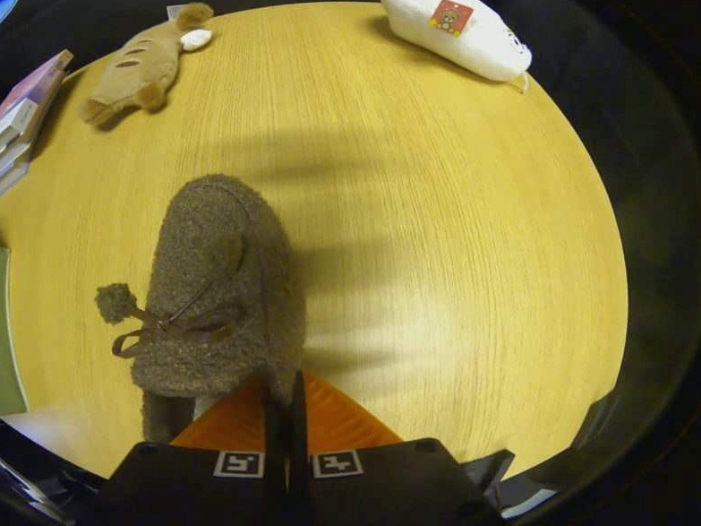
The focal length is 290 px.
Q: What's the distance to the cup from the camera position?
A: not in the image
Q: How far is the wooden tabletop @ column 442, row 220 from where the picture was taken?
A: approx. 20.2 centimeters
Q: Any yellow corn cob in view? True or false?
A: false
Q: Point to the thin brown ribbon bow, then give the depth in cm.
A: column 174, row 328, 12.2 centimeters
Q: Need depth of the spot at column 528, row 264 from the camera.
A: approx. 19.8 centimeters
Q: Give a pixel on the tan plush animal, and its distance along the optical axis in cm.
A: column 142, row 67, 18.3 centimeters
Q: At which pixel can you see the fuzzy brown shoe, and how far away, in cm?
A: column 223, row 282, 13.6 centimeters
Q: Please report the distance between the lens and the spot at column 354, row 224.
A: approx. 19.8 centimeters
